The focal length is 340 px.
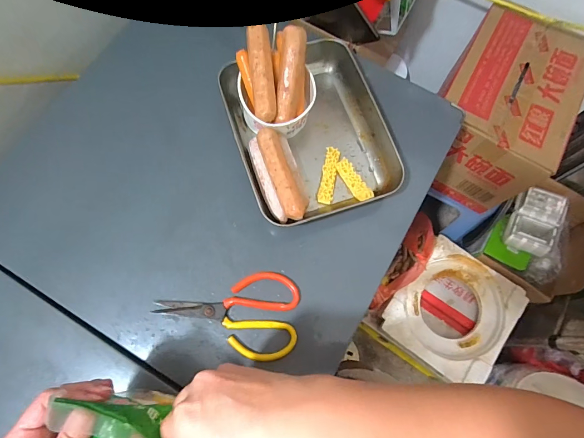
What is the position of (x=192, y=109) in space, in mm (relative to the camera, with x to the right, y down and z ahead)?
(-149, -164, 511)

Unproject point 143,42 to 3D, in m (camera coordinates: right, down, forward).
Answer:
(-0.235, -0.279, 0.539)

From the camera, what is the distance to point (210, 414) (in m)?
0.22

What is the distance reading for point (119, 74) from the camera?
0.53 metres

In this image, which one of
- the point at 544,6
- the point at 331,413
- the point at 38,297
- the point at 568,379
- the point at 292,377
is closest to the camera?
the point at 331,413

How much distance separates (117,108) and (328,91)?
0.32m

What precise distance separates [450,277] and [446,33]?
2.234 feet

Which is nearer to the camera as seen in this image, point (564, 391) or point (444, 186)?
point (444, 186)

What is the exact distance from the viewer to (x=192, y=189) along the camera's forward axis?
0.47 m

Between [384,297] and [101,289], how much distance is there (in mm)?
661

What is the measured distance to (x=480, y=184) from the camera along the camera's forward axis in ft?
2.47

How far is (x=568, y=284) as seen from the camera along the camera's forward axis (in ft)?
3.06

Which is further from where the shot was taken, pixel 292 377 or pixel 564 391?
pixel 564 391

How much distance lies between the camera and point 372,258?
0.45m

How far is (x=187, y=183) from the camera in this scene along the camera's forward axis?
1.548ft

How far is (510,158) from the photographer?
0.64 m

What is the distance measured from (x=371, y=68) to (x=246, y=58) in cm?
20.0

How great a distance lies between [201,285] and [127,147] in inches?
9.01

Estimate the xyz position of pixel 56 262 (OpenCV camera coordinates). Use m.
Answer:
(-0.305, 0.057, 0.442)

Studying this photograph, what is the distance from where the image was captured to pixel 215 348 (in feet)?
1.36

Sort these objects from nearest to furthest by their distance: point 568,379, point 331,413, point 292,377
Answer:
point 331,413, point 292,377, point 568,379

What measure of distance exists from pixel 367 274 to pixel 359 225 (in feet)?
0.22

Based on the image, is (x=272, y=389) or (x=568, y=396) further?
(x=568, y=396)
